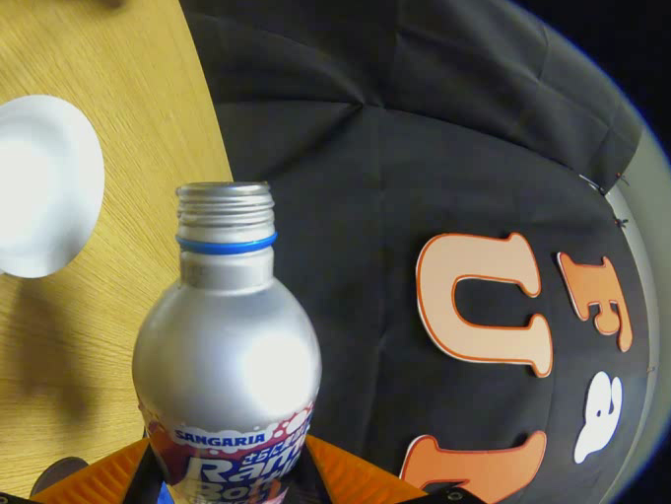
Work out how far the spot at pixel (224,446) is from the camera's viewpoint. Report lengths in cm. Tell me briefly. Depth: 6.4cm.
What's the range from the camera to the spot at pixel (181,108)? Report lengths in cm. Tell me briefly. Roughly 38.7cm.
depth check: the spot at pixel (437,360) beyond the spot at pixel (230,119)? (yes/no) no
Let me check the distance from the spot at pixel (250,223) to the spot at pixel (181,108). Report lengths in cm. Tell me briefly. My estimate is 43.8cm.
What distance is the spot at pixel (250,223) from the camera at? Report lengths in cm. Tell me briefly. It's about 7.3cm away.
quick check: the spot at pixel (409,303) or the spot at pixel (244,269) closer to cam? Tell me briefly. The closer one is the spot at pixel (244,269).
